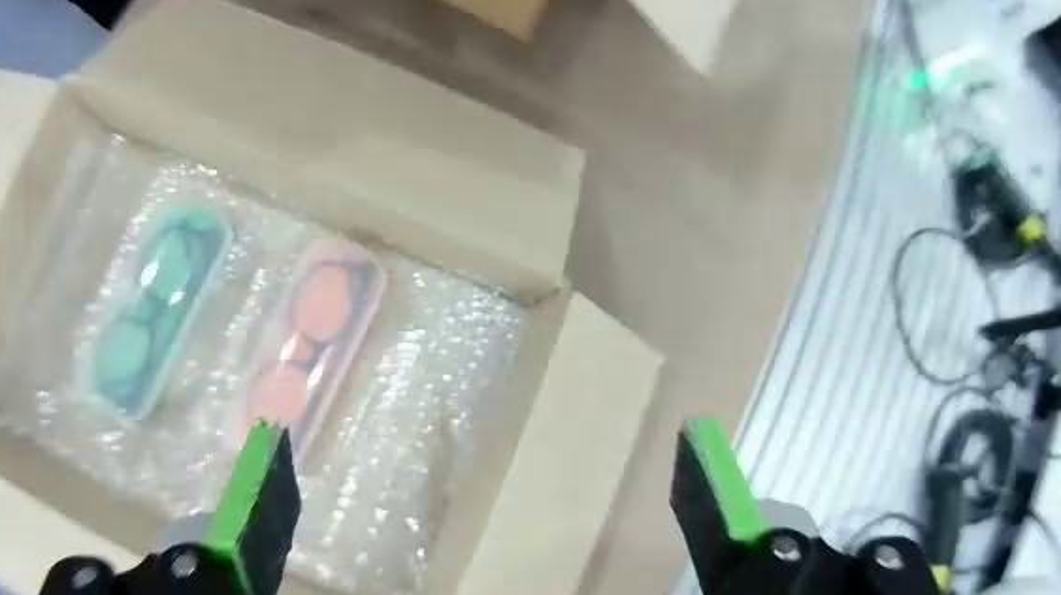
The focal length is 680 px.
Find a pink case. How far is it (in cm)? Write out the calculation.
Location: (317, 328)
Edge pixels: (268, 326), (350, 365)
Apparent size = √((350 - 268)² + (365 - 326)²) = 91 px
Actual size ≈ 6.4 cm
Distance from the camera = focal length × actual size / apparent size = 680 × 6.4 / 91 = 47.8 cm
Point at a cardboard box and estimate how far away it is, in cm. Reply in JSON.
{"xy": [392, 159], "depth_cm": 44.0}
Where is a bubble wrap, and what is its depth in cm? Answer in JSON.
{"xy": [434, 356], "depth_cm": 47.7}
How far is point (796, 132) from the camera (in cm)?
55.5
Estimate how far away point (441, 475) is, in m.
0.463
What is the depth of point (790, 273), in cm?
52.8
